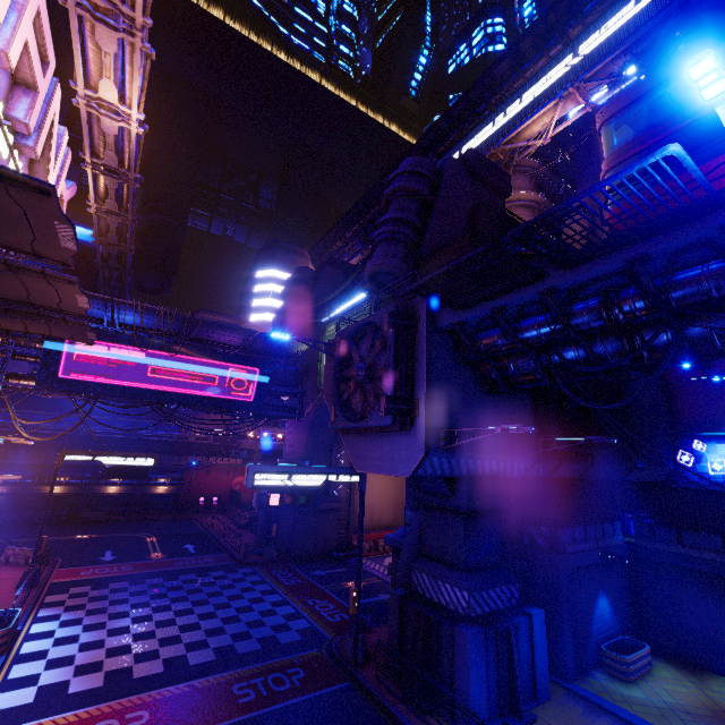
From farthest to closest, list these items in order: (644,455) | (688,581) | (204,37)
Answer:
(204,37)
(644,455)
(688,581)

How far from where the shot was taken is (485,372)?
13.0 metres

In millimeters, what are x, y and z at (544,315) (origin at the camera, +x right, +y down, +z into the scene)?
(4886, -1263, 9742)

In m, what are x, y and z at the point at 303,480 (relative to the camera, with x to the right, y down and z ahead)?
(-2.39, 4.76, 14.58)

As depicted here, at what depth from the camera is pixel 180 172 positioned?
232ft

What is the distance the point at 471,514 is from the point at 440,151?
150 ft

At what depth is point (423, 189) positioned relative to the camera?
67.1ft

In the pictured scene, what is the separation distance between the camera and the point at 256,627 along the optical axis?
1691 cm

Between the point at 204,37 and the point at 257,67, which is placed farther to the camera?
the point at 257,67

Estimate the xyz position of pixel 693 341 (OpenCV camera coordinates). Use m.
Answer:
(7.60, -0.48, 8.31)

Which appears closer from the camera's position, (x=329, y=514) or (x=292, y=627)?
(x=292, y=627)

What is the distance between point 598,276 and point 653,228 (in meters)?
1.54

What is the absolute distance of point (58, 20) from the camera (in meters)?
56.6

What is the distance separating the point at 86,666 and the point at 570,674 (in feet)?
58.1

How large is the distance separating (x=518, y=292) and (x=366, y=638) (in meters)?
15.9

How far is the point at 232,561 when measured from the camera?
2670 centimetres

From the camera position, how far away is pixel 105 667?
13.2 metres

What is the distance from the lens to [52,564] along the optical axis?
2334 centimetres

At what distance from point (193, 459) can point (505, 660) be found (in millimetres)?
43513

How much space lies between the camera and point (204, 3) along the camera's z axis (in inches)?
2857

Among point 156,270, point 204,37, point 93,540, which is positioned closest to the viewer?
point 93,540

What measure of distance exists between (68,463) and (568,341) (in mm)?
45028

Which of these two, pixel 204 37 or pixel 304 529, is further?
pixel 204 37
